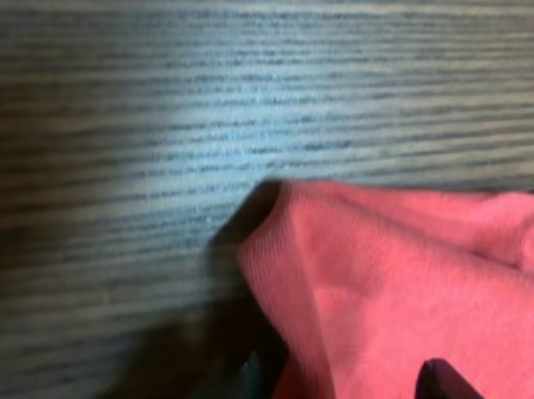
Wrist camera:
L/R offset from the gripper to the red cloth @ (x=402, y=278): 14 mm to the right
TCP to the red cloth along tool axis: 26 mm
